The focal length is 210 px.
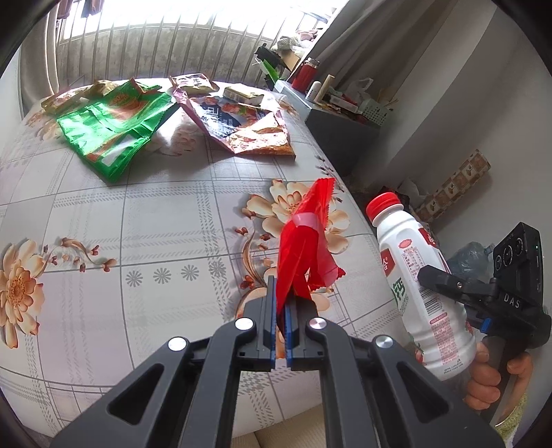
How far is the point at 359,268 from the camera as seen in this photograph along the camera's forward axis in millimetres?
235

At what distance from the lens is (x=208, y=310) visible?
0.153 metres

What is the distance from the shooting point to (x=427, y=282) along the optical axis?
0.440 ft

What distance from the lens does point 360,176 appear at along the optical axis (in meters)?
1.313

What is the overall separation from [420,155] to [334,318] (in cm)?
143.8

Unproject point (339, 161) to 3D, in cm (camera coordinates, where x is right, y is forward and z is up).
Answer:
(36.9, 114.5, 40.8)

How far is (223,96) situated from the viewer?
383mm

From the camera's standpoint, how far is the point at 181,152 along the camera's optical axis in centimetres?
24.0

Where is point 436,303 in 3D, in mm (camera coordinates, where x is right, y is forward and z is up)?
(128, 127, -57)

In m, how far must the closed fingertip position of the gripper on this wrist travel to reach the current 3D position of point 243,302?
0.052

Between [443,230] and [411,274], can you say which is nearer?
[411,274]

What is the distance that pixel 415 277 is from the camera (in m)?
0.148

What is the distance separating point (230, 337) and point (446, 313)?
160 millimetres

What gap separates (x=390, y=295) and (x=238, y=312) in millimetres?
186

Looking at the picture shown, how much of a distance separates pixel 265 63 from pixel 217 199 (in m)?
1.340

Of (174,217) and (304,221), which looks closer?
(304,221)

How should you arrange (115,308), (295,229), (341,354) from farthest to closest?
1. (115,308)
2. (295,229)
3. (341,354)

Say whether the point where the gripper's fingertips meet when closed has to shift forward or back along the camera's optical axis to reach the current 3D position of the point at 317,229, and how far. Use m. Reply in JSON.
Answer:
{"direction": "back", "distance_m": 0.032}

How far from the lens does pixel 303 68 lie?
0.780 meters

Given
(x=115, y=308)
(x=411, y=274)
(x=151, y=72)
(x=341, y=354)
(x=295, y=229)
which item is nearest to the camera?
(x=341, y=354)

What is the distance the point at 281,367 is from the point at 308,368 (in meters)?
0.099

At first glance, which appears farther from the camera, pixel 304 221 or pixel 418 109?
pixel 418 109

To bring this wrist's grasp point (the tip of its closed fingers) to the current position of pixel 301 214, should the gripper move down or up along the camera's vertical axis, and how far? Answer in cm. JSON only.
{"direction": "up", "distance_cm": 4.3}

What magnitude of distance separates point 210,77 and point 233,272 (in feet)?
6.807

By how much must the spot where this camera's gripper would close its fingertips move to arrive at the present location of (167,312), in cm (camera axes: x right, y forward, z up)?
(-8.3, 0.8, -2.7)

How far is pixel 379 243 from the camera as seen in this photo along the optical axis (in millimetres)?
189

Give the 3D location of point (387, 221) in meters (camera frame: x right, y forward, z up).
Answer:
(0.107, 0.185, 0.010)
